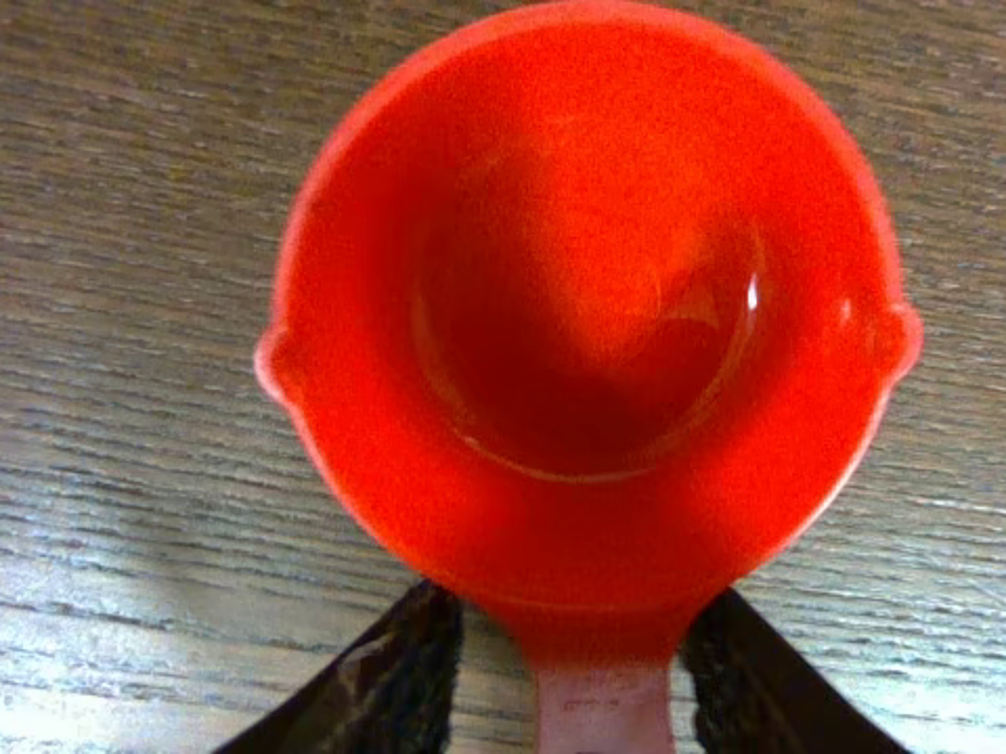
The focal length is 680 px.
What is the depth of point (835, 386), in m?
0.08
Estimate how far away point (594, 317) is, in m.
0.09
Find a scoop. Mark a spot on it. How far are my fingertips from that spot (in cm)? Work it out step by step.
Where the fingertips would meet: at (583, 618), depth: about 9.5 cm
Scoop: at (592, 344), depth: about 9.1 cm
Forward = object depth - fingertip depth = 9.1 - 9.5 = -0.4 cm
Right of the fingertips: about 0.1 cm
Down from the fingertips: about -3.8 cm
Straight-line distance = sqrt(forward^2 + right^2 + down^2) = sqrt((-0.4)^2 + 0.1^2 + (-3.8)^2) = 3.8 cm
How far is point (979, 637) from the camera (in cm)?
9.9
